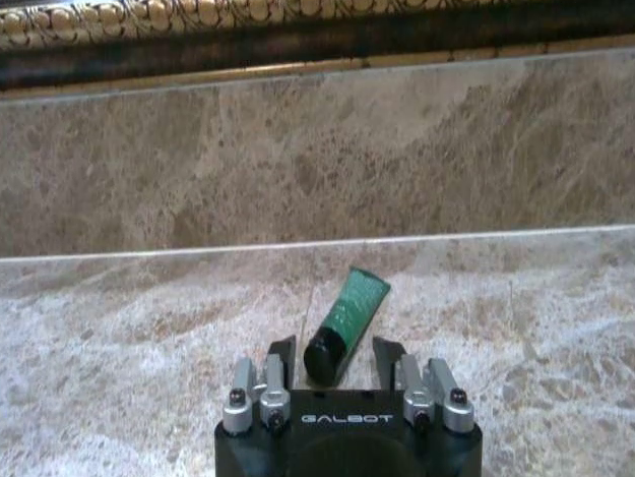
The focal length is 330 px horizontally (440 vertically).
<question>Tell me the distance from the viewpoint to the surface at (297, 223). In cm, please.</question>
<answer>approximately 32.1 centimetres</answer>
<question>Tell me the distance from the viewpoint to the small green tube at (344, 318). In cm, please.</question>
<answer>approximately 22.7 centimetres</answer>
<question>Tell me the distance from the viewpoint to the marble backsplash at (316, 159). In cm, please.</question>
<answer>approximately 30.1 centimetres</answer>
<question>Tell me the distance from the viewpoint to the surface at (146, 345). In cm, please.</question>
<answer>approximately 25.4 centimetres</answer>
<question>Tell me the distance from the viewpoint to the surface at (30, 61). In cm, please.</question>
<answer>approximately 28.2 centimetres</answer>
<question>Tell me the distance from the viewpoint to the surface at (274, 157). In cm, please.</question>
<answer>approximately 30.3 centimetres</answer>
